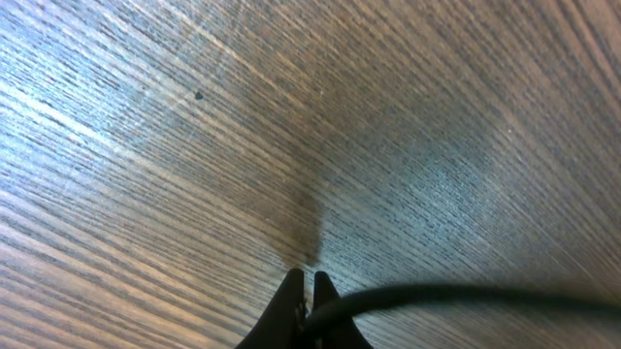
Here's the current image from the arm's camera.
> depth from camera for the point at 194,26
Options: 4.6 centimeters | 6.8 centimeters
6.8 centimeters
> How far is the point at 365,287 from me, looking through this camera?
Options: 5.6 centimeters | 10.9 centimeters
10.9 centimeters
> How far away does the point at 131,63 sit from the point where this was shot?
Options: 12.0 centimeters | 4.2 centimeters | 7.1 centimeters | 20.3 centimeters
7.1 centimeters
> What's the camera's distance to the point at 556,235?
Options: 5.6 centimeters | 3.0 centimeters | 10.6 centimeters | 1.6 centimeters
10.6 centimeters
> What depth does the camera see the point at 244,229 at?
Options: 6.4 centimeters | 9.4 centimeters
9.4 centimeters
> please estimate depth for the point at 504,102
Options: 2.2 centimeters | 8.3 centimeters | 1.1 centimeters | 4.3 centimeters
8.3 centimeters
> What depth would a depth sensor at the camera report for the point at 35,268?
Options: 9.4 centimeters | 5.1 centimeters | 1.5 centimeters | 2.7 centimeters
9.4 centimeters
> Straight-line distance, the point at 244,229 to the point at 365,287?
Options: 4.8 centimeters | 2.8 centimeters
4.8 centimeters
